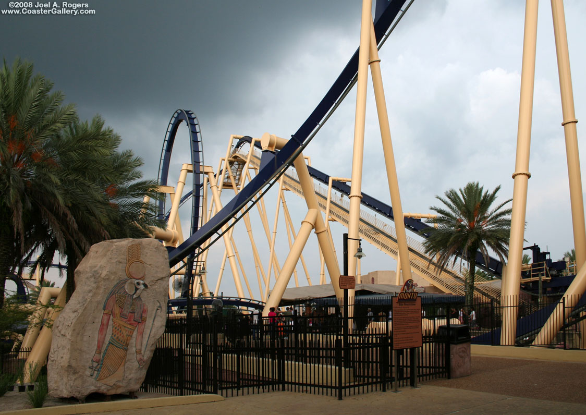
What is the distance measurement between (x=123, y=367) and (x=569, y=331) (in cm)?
1235

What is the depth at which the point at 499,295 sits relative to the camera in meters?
27.9

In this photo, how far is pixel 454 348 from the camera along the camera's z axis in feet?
34.5

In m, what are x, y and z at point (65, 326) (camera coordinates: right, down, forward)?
(-3.47, 1.81, 7.93)

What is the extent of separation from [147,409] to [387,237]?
85.3 feet

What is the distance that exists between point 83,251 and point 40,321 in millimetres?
2122

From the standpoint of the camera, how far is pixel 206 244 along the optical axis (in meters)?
36.8

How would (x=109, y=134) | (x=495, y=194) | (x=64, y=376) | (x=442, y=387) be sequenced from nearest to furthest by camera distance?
1. (x=64, y=376)
2. (x=442, y=387)
3. (x=109, y=134)
4. (x=495, y=194)

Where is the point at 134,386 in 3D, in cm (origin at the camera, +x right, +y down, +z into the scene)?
(-255, 289, 838)

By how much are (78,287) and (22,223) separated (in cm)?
507

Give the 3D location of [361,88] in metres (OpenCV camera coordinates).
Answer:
(2.18, -3.78, 16.52)

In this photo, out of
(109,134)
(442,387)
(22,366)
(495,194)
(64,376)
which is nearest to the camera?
(64,376)

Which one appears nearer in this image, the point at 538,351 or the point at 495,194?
the point at 538,351

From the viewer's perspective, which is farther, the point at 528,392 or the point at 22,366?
the point at 22,366

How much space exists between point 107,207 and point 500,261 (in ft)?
69.4

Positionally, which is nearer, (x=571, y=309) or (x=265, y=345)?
(x=265, y=345)

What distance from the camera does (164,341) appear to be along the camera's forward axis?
33.5ft

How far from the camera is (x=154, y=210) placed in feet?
53.0

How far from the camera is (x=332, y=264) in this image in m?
18.7

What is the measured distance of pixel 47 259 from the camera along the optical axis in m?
15.2

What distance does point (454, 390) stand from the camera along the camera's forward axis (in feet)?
29.9

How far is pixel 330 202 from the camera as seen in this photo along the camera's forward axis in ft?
114

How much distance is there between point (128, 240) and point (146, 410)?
8.83 ft
